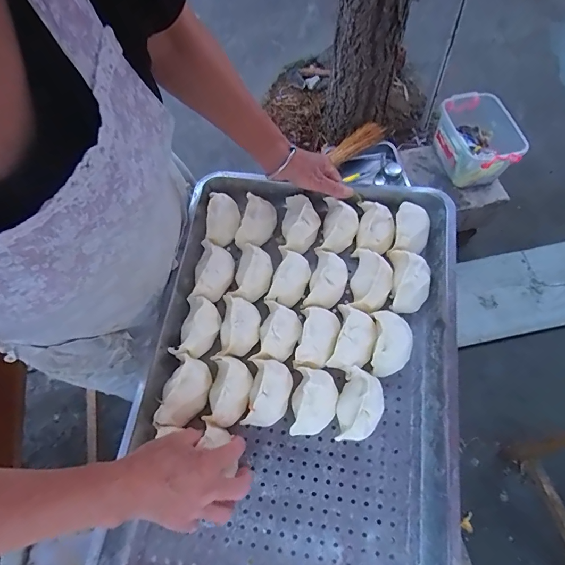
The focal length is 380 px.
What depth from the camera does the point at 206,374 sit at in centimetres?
50.9

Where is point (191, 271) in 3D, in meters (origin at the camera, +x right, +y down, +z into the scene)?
(-0.136, -0.017, 0.572)

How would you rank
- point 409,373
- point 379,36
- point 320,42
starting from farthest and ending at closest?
point 320,42
point 379,36
point 409,373

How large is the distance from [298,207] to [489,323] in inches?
42.32

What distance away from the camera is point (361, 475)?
0.476m

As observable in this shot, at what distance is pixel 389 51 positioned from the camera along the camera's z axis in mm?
1186

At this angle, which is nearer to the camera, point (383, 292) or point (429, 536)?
point (429, 536)

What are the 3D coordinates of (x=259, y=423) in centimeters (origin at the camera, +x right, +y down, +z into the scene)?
(-3.0, 18.1, 49.1)

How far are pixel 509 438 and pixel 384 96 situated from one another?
119.4 centimetres

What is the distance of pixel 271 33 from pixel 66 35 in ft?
5.983

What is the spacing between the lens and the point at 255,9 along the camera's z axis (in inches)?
70.25

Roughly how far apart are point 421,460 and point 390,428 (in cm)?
5.1

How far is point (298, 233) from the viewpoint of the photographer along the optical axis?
0.566 m

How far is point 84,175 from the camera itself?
224mm

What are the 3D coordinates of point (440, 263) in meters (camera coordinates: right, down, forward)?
(0.221, -0.027, 0.538)

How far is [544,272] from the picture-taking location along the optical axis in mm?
1406

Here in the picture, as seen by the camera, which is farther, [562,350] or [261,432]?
[562,350]

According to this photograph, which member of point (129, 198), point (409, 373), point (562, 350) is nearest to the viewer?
point (129, 198)

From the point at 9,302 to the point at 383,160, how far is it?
1235 mm

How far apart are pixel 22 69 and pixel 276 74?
1.686 meters

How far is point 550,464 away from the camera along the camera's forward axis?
1.173m

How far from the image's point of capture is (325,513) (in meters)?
0.462

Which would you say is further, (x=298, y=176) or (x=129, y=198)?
(x=298, y=176)
